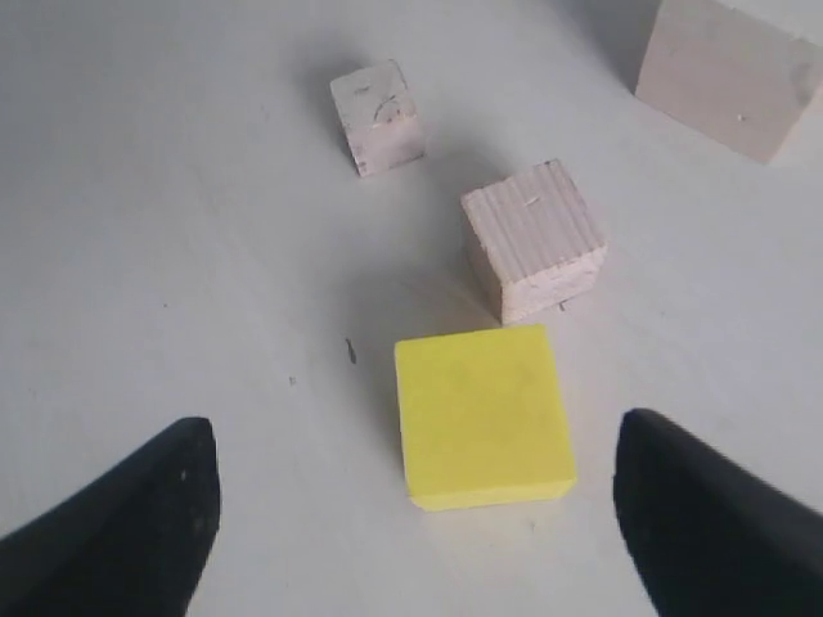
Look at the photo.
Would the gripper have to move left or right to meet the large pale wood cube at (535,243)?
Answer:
right
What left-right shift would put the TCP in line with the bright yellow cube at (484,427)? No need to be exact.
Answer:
27 millimetres to the right
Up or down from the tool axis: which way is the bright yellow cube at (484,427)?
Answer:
down
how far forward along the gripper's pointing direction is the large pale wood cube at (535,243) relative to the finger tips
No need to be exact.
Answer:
164 millimetres
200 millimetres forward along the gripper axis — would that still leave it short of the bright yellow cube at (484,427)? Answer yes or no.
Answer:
no
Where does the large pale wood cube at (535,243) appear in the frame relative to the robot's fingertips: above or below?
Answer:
above
